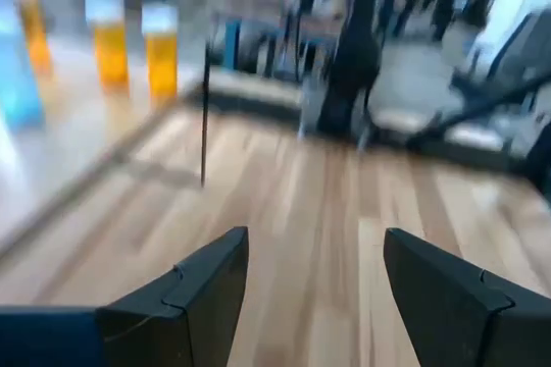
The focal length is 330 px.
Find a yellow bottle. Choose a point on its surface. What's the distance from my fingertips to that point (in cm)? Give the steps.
Where the fingertips would meet: pixel (323, 244), depth ≈ 11.0 cm
Yellow bottle: pixel (160, 39), depth ≈ 26.4 cm
Ahead = object depth - fingertip depth = 26.4 - 11.0 = 15.4 cm
Right of the fingertips ≈ -11.6 cm
Down from the fingertips ≈ -13.7 cm
Total distance = √(ahead² + right² + down²) = √(15.4² + (-11.6)² + (-13.7)²) = 23.7 cm
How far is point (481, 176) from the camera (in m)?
0.565
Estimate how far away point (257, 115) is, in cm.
60.4
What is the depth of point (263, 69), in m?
2.454
